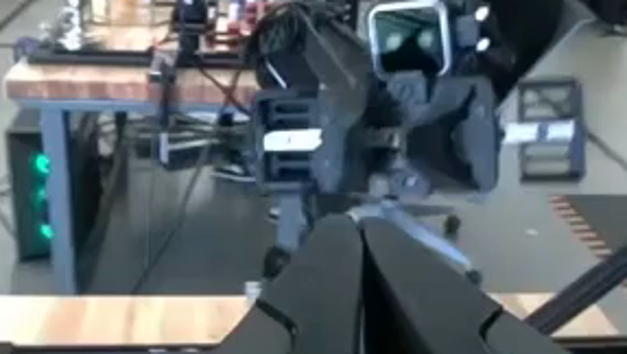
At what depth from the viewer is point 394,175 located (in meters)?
0.41

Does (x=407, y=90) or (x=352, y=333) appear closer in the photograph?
(x=352, y=333)

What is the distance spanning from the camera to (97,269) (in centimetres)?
230.5

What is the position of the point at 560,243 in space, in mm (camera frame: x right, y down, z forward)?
(984, 263, 2871)

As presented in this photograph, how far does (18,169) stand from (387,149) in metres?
2.08

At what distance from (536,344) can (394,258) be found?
2.5 centimetres

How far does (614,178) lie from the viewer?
3.43 metres

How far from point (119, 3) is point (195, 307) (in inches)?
61.92

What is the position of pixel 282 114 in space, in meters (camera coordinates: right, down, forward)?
(-0.019, -0.038, 0.430)

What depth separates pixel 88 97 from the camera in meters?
1.64

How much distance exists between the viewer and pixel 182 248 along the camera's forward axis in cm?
244.7

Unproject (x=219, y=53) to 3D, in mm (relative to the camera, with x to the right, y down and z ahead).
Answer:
(-244, -320, 1809)

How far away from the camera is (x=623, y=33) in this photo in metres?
5.81

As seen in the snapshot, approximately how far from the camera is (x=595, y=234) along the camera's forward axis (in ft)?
9.68

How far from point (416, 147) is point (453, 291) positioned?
1.055 ft

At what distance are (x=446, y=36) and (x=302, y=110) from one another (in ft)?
0.32

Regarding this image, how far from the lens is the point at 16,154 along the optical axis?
2.21 meters

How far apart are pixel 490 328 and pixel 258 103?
0.37m

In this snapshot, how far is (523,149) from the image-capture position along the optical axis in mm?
416
